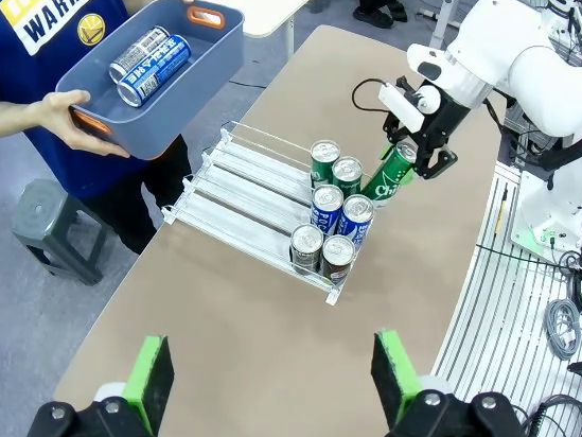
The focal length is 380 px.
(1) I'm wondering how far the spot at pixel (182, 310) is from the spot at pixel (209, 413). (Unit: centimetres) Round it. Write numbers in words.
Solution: twenty centimetres
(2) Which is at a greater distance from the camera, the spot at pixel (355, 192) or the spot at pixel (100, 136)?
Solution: the spot at pixel (355, 192)
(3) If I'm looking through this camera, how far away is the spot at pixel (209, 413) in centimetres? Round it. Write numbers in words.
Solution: fifty-nine centimetres
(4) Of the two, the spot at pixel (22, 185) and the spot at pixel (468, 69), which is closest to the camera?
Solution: the spot at pixel (468, 69)
